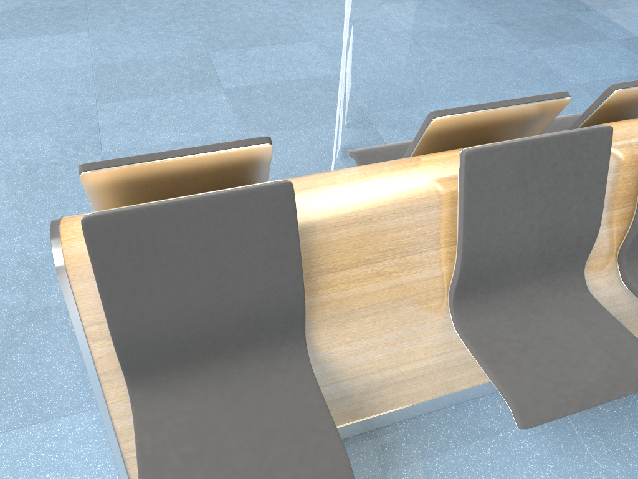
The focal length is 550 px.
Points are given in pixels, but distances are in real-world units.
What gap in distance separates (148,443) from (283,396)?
14.1 inches

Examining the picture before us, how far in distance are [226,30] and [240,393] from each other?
316cm

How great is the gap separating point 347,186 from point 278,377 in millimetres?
562

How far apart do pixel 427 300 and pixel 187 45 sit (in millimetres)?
2832

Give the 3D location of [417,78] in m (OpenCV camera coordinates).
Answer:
(0.64, -1.04, 3.58)

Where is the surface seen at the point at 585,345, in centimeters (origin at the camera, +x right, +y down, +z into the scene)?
(79, 31, 164)

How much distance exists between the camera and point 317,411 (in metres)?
1.45

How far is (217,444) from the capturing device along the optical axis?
138 centimetres

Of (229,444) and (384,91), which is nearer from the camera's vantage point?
(229,444)

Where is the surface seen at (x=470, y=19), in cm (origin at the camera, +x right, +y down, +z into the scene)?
(118, -172, 430)

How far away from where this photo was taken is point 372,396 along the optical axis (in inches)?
70.4

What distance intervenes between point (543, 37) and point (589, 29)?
0.46 metres

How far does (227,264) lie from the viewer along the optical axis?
1360 millimetres

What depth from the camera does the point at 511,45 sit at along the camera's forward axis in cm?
400

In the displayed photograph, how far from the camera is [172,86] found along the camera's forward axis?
11.1ft

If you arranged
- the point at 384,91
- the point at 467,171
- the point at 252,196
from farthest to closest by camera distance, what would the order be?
1. the point at 384,91
2. the point at 467,171
3. the point at 252,196

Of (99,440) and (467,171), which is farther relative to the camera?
(99,440)

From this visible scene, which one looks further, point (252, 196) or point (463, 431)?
point (463, 431)

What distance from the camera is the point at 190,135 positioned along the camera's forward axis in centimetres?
301

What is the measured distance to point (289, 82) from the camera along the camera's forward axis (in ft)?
11.4

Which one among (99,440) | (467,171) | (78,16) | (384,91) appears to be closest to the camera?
(467,171)

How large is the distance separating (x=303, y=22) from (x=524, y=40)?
64.6 inches

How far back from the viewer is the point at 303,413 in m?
1.45
